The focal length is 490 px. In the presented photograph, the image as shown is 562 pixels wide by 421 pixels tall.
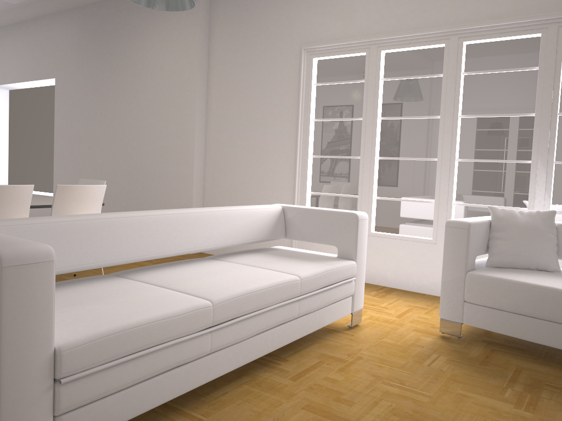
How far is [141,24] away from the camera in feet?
21.9

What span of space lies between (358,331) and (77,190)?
8.49 feet

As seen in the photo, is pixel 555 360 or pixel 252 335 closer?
pixel 252 335

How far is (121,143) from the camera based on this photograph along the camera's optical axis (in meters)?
6.99

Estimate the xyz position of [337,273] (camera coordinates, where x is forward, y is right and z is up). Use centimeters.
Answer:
(322, 37, -48)

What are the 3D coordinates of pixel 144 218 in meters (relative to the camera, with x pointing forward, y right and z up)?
(2.70, -0.76, -0.10)

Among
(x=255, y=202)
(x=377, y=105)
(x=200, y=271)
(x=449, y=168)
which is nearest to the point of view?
(x=200, y=271)

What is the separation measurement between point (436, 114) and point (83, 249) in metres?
3.50

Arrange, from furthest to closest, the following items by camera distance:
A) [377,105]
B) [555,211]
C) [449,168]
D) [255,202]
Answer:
[255,202] > [377,105] > [449,168] > [555,211]

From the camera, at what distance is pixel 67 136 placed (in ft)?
25.5

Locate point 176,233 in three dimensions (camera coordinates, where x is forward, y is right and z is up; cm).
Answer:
(288, -62, -20)

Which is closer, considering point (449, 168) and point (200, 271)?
point (200, 271)

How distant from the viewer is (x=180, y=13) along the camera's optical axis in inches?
246

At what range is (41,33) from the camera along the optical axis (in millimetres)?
8116

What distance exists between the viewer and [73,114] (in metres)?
7.66

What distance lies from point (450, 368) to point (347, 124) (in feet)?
9.61

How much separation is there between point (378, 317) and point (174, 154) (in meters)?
3.66

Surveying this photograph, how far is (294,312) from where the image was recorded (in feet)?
9.30

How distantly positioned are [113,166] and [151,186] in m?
0.89

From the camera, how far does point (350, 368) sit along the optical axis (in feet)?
9.26

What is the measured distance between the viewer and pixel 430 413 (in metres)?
2.34

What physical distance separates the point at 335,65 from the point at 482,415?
3844mm

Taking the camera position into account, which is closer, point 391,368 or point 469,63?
point 391,368
